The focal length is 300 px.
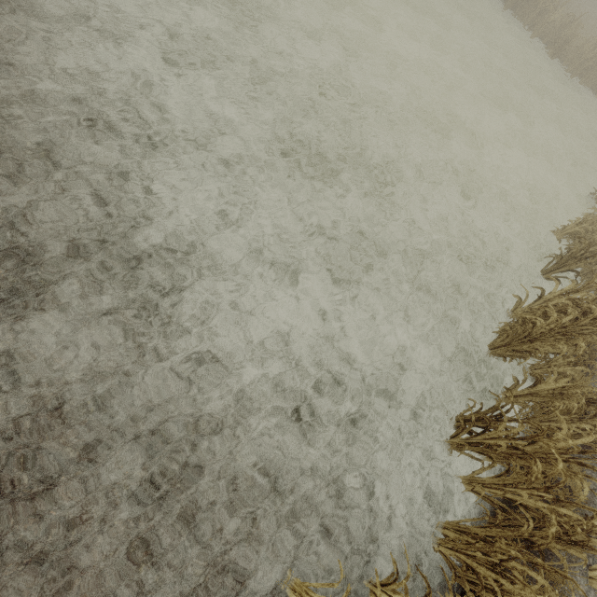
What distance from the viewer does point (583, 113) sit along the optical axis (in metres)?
16.5

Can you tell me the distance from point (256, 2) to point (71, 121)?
6.49 m

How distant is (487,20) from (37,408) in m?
25.0

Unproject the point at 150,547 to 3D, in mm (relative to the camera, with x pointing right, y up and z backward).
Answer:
(-1439, -2419, -2904)

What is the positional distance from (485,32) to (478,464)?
21.1 metres

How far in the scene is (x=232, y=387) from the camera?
3793 mm

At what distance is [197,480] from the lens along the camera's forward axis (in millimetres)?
3264

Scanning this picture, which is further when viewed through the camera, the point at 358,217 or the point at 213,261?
the point at 358,217

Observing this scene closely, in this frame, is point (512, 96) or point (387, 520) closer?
point (387, 520)

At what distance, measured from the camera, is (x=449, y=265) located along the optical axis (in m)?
6.64

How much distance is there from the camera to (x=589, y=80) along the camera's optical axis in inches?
701

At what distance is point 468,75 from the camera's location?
12.4 m

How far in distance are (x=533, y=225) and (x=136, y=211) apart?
10703 mm

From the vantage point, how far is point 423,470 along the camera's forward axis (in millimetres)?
4383

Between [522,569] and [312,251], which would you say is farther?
[312,251]

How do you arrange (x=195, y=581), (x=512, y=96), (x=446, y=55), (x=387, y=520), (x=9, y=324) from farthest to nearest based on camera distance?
1. (x=512, y=96)
2. (x=446, y=55)
3. (x=387, y=520)
4. (x=9, y=324)
5. (x=195, y=581)

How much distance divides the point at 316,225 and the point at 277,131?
227cm

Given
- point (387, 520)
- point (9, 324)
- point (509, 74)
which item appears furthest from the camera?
point (509, 74)

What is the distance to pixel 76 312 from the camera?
3.42m

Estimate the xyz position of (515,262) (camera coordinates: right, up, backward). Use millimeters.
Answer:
(5688, 942, -7828)

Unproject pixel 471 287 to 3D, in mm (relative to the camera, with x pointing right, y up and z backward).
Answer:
(3847, 239, -6637)

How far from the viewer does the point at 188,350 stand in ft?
12.3

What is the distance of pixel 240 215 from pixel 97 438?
3529mm
